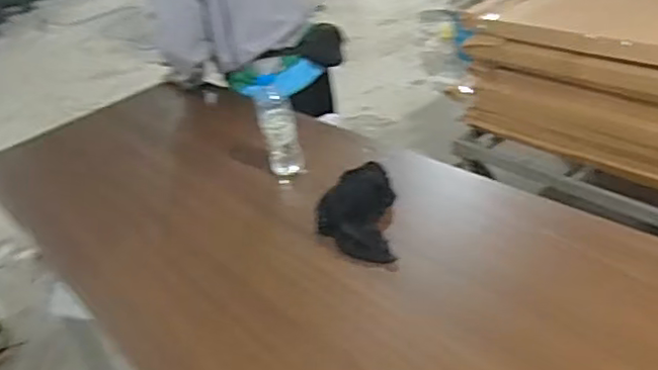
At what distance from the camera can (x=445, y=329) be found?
894mm

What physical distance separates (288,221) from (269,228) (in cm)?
3.8

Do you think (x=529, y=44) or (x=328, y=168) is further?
(x=529, y=44)

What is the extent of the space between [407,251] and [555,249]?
236 millimetres

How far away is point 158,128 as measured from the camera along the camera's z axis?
1.816 meters

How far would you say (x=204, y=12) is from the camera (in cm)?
171.3

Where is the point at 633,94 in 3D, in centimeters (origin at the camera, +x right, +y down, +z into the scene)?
(97.1, -28.9, 205.6)

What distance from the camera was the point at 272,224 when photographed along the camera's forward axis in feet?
4.058

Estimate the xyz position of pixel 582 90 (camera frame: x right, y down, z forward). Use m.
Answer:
(0.856, -0.319, 2.174)

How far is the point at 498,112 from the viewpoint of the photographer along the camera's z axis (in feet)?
7.877

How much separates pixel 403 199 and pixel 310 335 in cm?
39.9

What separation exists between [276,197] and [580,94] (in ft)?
4.362

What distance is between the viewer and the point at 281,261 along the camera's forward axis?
1120mm

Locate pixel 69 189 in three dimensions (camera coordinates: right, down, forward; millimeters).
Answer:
(-557, 10, 1381)

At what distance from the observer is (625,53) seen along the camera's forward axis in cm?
202.4

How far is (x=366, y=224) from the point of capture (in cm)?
111.0

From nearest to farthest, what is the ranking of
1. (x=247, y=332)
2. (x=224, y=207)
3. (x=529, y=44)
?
(x=247, y=332) < (x=224, y=207) < (x=529, y=44)

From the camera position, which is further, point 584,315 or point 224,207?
point 224,207

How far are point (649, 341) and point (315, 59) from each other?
1316 mm

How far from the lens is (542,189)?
2.384m

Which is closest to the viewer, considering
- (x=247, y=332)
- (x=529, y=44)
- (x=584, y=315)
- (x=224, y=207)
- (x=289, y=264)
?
(x=584, y=315)

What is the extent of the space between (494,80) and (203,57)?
43.39 inches

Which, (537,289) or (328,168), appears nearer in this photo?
(537,289)
